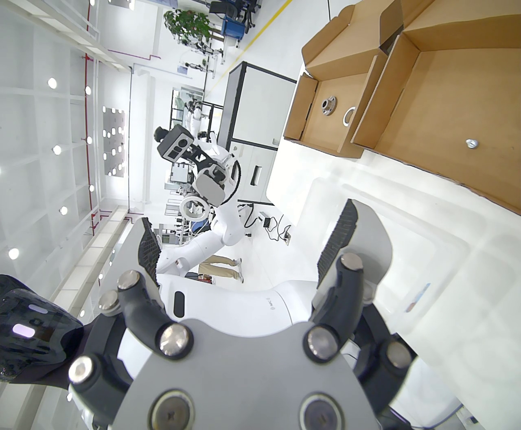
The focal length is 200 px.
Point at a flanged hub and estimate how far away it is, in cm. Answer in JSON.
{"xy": [327, 105], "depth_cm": 57.9}
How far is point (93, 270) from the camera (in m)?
4.586
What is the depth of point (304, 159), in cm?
69.5
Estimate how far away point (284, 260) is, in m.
2.315
